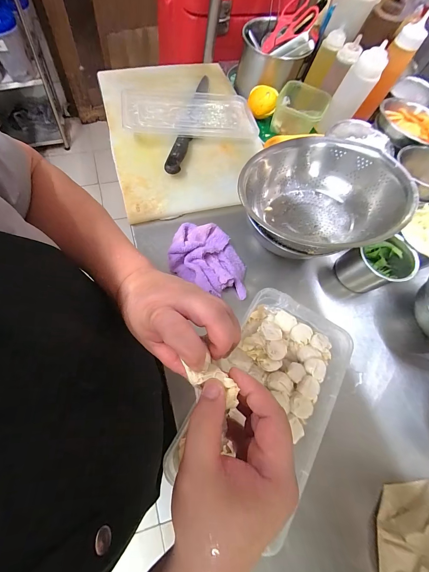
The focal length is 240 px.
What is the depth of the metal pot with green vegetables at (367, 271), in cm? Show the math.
Edges: (336, 279), (416, 252)
Actual size ≈ 16.0 cm
Size in pixels = √((416 − 336)² + (279 − 252)²) = 84 px
Depth = focal length × actual size / size in pixels = 240 × 16.0 / 84 = 45.7 cm
